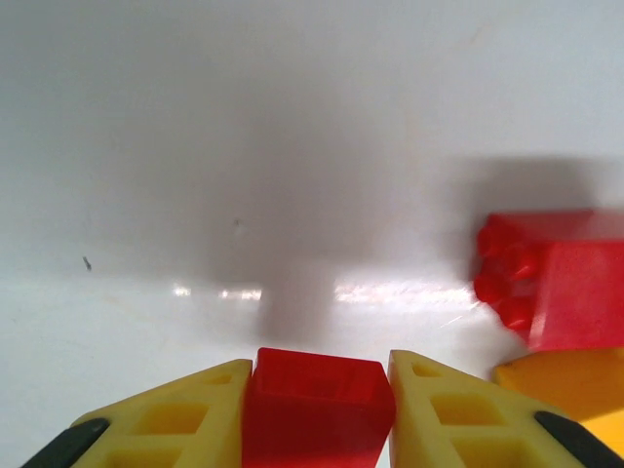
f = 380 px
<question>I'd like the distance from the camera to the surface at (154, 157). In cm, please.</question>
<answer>11 cm</answer>
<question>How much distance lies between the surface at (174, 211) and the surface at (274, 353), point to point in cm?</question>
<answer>6 cm</answer>
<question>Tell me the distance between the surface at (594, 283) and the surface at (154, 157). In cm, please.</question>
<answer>13 cm</answer>
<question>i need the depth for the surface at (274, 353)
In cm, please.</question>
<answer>9 cm</answer>
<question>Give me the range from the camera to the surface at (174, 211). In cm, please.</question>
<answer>12 cm</answer>
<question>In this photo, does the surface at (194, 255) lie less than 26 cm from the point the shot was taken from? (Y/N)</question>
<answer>Y</answer>
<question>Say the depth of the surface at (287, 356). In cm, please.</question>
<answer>9 cm</answer>
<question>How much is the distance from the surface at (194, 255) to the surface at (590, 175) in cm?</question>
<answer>13 cm</answer>
